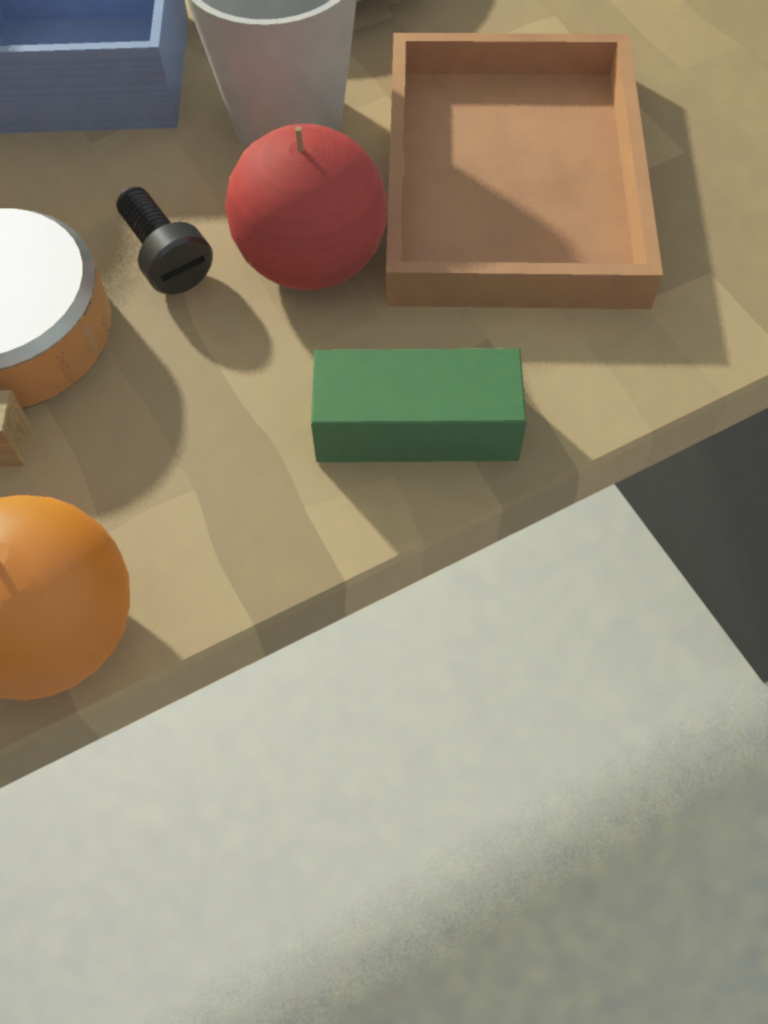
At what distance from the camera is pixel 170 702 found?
1.238 feet

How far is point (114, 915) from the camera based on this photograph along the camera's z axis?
40.56 inches

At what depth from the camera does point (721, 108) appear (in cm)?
49.0

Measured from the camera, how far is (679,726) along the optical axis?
1.12 meters

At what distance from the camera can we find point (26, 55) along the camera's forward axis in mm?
451

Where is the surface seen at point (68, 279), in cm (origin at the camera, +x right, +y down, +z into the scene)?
(-12.5, -9.2, 39.7)

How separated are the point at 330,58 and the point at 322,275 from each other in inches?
4.06

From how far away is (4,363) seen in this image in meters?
0.38

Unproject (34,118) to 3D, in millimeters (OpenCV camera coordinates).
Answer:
(-168, -189, 481)

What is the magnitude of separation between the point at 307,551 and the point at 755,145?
0.975ft

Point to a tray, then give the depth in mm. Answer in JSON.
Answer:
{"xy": [518, 174], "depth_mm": 466}

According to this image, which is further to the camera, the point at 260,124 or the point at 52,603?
the point at 260,124

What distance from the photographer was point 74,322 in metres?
0.39

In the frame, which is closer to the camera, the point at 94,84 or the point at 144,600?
the point at 144,600

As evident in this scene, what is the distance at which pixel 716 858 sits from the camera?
41.32 inches

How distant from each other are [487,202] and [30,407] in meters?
0.22

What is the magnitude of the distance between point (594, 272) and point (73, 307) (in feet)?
0.69

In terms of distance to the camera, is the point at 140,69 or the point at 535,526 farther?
the point at 535,526
